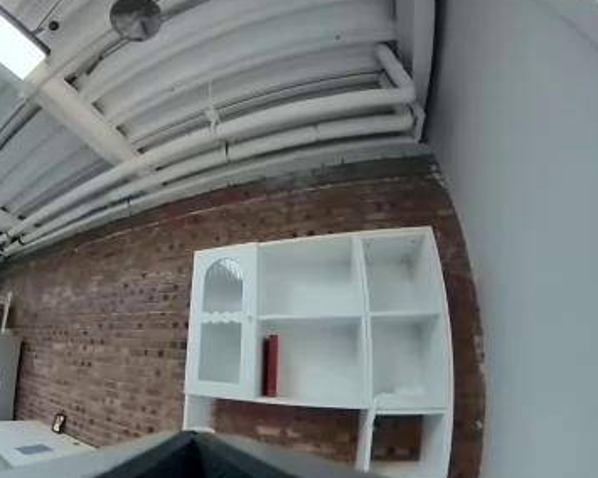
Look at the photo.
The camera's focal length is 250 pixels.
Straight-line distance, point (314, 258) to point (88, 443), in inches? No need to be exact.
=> About 73 in, straight-line.
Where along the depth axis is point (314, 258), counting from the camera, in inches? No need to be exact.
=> Looks like 48 in.
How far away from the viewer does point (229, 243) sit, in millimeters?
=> About 1477 mm from the camera.
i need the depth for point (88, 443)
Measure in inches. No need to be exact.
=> Estimated at 35 in.
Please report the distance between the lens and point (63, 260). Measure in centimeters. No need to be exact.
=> Roughly 167 cm from the viewpoint.
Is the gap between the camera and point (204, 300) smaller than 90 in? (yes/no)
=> Yes.
